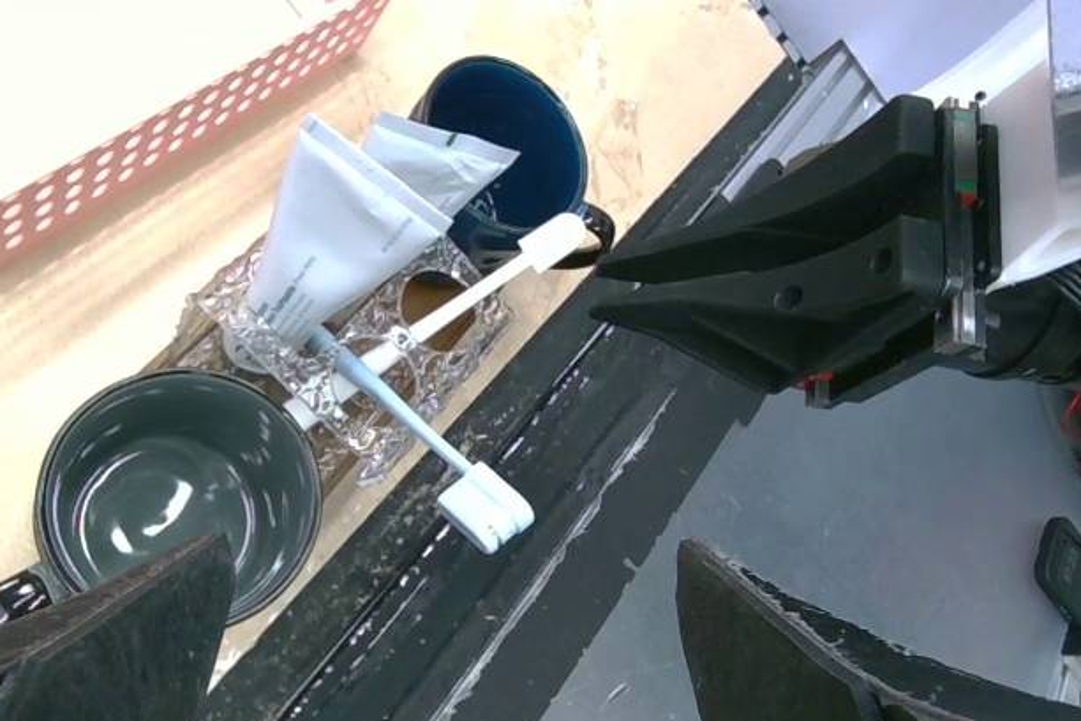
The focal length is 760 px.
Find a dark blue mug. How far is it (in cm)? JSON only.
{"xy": [487, 101], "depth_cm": 38.0}
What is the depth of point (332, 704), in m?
0.371
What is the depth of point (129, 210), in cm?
37.5
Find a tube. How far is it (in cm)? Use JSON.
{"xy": [445, 163], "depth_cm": 25.0}
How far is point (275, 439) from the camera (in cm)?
28.4
